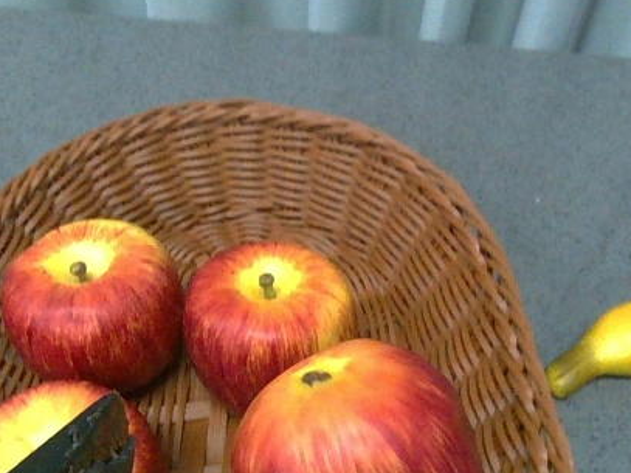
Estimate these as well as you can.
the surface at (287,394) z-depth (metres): 0.169
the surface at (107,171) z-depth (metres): 0.322
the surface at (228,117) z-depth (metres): 0.335
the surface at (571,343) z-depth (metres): 0.320
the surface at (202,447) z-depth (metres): 0.260
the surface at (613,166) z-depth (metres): 0.432
